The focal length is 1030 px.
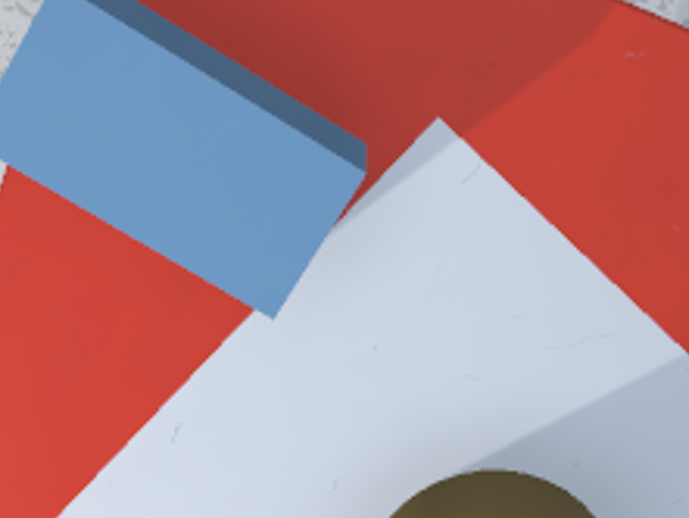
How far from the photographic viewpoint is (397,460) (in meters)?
0.406

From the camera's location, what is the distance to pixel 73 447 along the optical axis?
406 mm

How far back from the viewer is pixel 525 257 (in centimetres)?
38.3

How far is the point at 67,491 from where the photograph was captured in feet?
1.350

